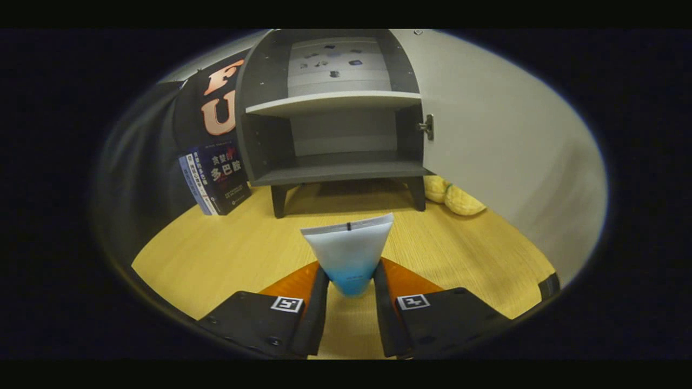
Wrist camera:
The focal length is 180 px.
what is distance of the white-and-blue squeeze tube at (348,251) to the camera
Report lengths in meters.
~0.095 m.

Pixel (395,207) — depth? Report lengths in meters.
~0.423 m.

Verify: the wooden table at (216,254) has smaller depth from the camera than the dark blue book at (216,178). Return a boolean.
True

